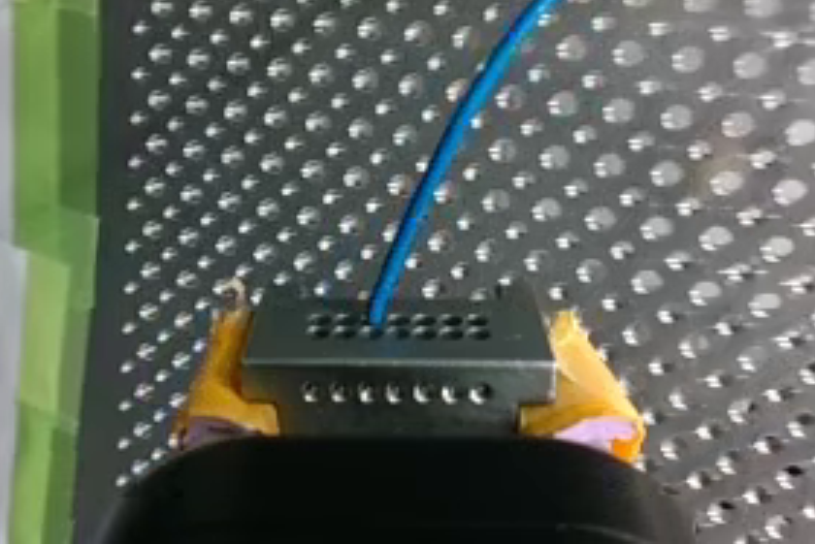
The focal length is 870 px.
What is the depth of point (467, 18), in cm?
33.1
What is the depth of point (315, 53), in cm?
35.8
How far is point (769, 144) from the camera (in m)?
0.298
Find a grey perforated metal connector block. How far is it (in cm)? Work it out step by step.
Location: (435, 373)
Edges: (242, 369), (550, 358)
Span in the image = sqrt((550 - 242)^2 + (369 - 358)^2) = 308 px
Real span ≈ 4.0 cm
Distance from the camera = focal length * real span / span in the image = 870 * 4.0 / 308 = 11.3 cm
